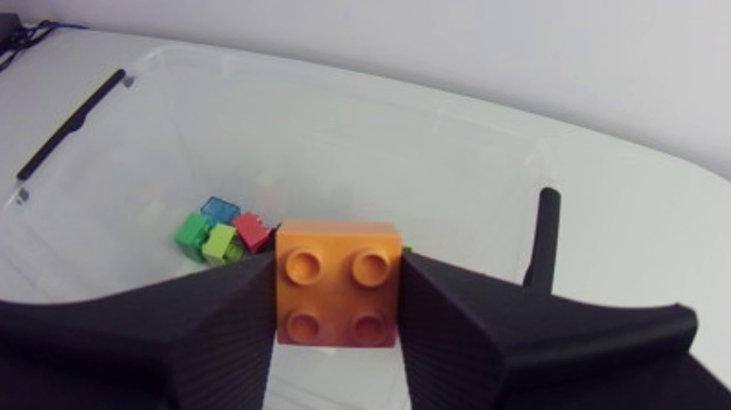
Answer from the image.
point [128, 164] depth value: 0.26 meters
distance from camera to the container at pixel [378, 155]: 0.26 meters
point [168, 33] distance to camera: 0.58 meters
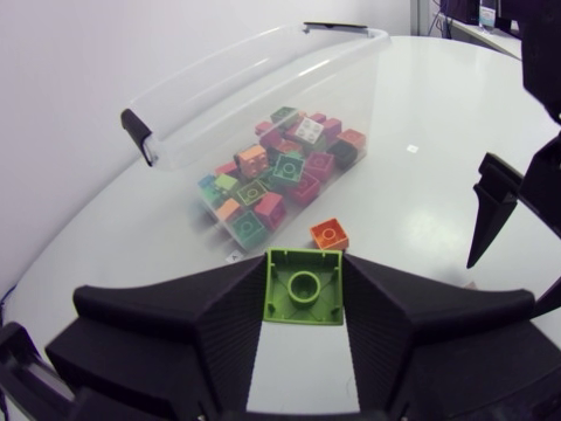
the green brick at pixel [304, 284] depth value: 0.11 meters
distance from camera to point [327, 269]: 0.11 meters
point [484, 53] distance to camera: 0.56 meters
